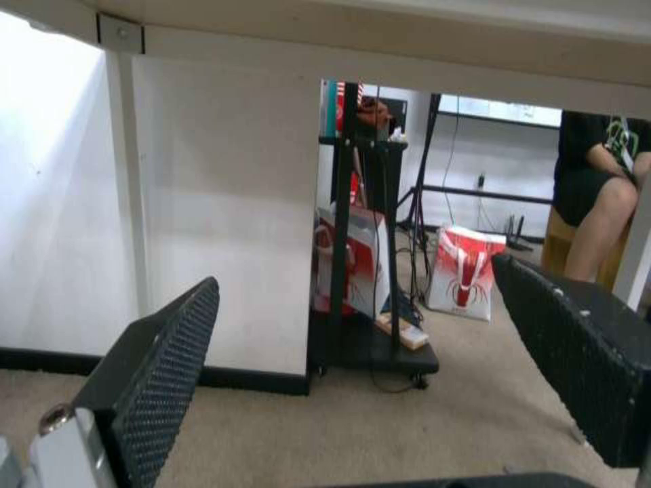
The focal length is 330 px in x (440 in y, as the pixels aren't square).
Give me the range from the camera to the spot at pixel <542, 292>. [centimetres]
9.2cm
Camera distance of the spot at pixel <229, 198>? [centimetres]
84.7cm
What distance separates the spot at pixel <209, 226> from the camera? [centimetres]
86.1cm
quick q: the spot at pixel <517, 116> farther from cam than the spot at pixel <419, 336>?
yep
